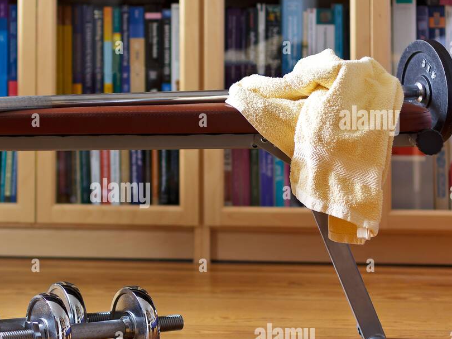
In camera coordinates, the chrome dumbbell plate near column 142, row 326 has a depth of 6.3 feet.
